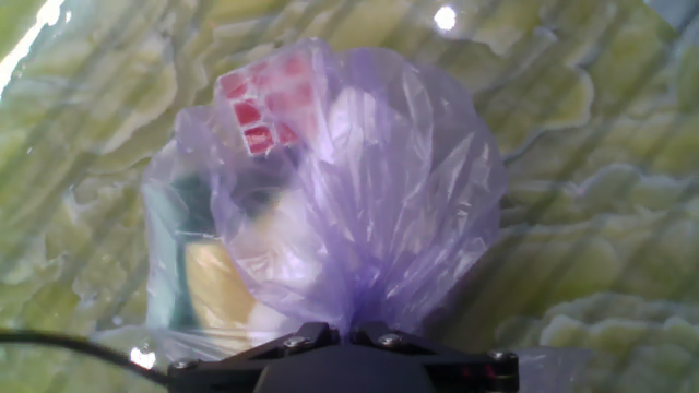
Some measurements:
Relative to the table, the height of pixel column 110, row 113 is 0 millimeters.
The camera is 358 millimeters above the table.
